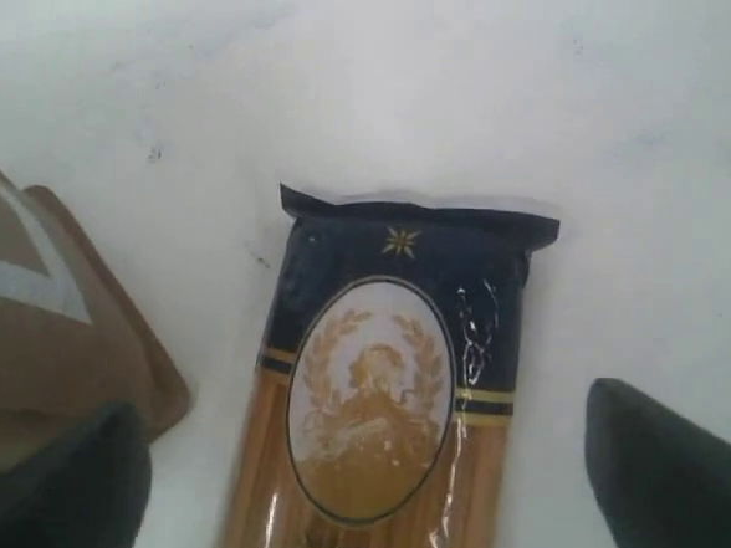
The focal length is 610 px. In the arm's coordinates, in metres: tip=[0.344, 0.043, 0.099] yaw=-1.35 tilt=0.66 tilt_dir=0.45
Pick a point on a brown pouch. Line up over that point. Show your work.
Brown pouch: pixel (54, 342)
Going straight down, the gripper lands at: (393, 445)
Offset right in the image ≈ -0.089 m
Offset up in the image ≈ 0.026 m
Image right, in the arm's axes = (cos(yaw), sin(yaw)) = (cos(-1.35), sin(-1.35)) = (0.219, -0.976)
Image up, in the arm's axes = (-sin(yaw), cos(yaw)) = (0.976, 0.219)
Move = offset right * image right + offset up * image up = -0.089 * (0.219, -0.976) + 0.026 * (0.976, 0.219) = (0.006, 0.093) m
New position = tip + move = (0.344, 0.043) + (0.006, 0.093) = (0.350, 0.136) m
Distance to move = sqrt(0.006^2 + 0.093^2) = 0.093 m
Lined up before the move (within 0.02 m)? 0.093 >= 0.02, so no
